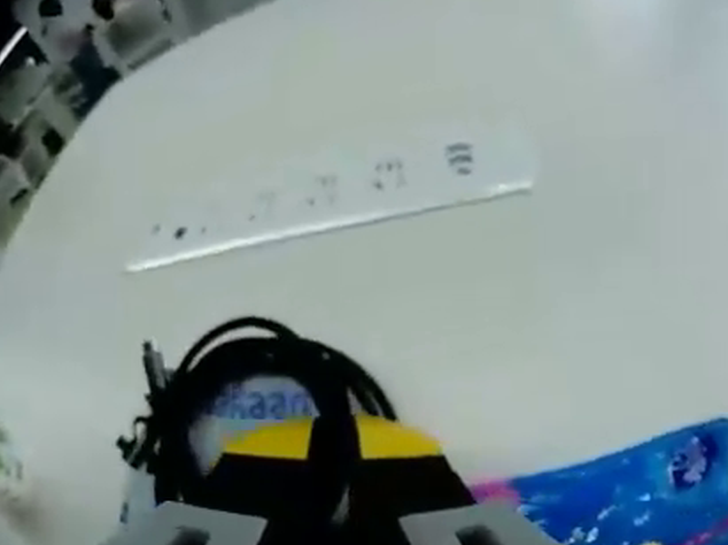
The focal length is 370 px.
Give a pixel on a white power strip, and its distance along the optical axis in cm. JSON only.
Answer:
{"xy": [330, 204], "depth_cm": 21.7}

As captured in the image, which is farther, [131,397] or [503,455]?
[131,397]

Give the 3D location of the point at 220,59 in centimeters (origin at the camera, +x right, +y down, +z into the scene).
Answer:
(-20.0, -30.5, 44.4)

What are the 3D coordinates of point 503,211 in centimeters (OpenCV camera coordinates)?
(7.1, -3.0, 17.9)

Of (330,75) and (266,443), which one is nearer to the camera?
(266,443)

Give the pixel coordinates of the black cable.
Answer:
(257, 353)

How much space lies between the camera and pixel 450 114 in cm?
22.7

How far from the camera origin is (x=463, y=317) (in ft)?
0.52

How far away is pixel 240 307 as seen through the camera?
199 millimetres

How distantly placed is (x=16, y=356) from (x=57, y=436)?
0.15 m

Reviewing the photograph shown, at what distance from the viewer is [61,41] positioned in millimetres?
1834

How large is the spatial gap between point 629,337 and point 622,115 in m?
0.15

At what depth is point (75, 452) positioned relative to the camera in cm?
17.7

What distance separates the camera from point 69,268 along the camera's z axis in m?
0.29

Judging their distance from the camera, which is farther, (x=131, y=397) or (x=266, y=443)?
(x=131, y=397)

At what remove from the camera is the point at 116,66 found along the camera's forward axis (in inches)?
72.79

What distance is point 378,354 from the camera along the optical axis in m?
0.16

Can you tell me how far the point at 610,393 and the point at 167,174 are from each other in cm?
36.5

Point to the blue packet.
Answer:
[650,522]

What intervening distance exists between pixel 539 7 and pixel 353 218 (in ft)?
1.01
